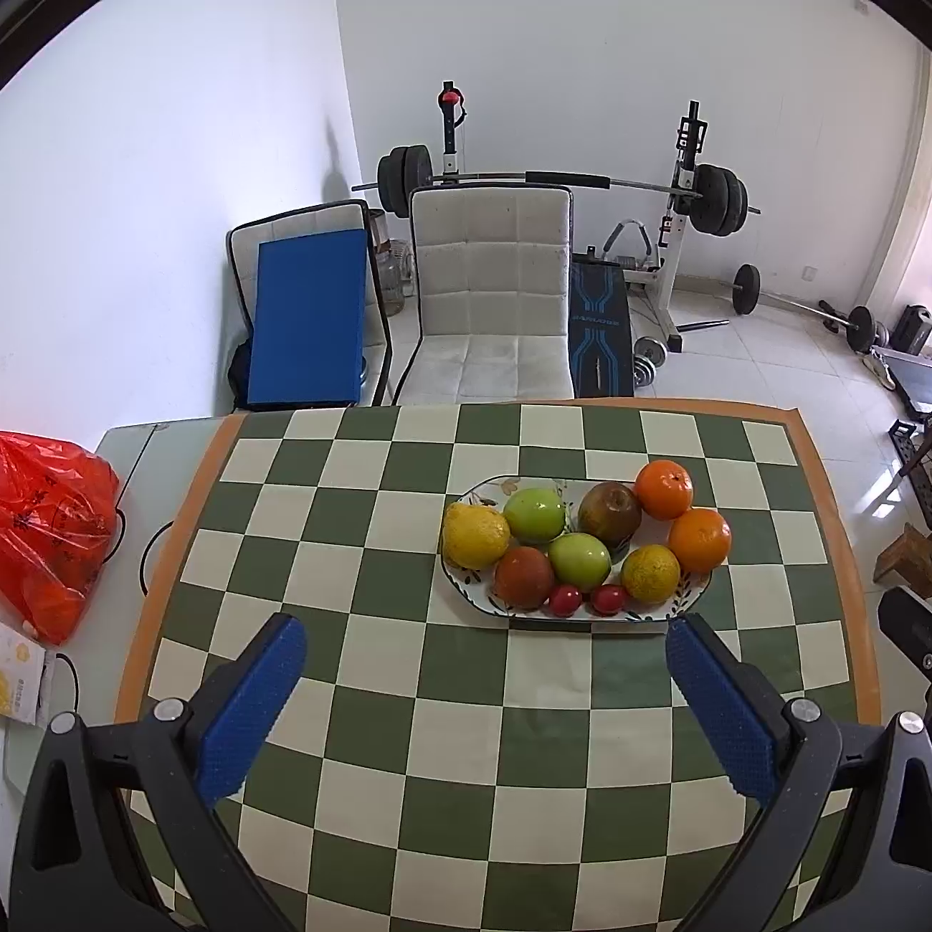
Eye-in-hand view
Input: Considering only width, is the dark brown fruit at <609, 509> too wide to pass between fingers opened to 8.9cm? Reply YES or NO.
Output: NO.
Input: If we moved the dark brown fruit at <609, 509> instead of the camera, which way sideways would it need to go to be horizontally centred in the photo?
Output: Left.
